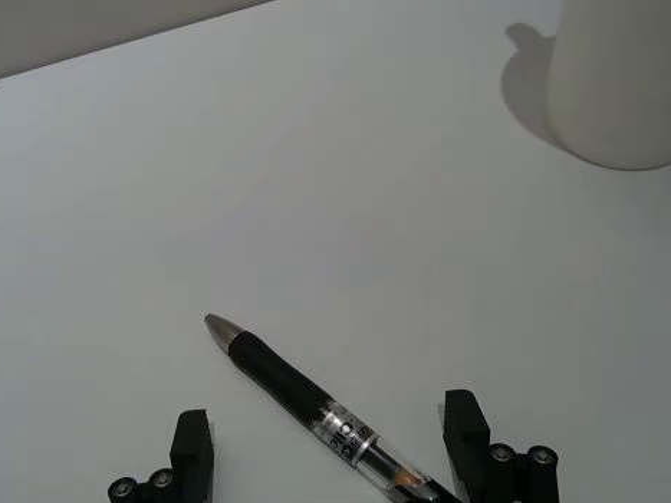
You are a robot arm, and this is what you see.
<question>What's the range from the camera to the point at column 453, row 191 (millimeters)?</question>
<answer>Approximately 226 millimeters.</answer>
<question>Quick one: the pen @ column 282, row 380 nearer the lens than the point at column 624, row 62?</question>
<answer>yes</answer>
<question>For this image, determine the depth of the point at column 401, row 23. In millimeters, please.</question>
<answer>Depth: 293 millimeters.</answer>
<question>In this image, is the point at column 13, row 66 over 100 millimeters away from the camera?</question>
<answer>yes</answer>
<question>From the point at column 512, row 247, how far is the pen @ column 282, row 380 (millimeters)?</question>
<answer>It comes to 99 millimeters.</answer>
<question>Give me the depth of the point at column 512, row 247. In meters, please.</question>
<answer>Approximately 0.210 meters.</answer>
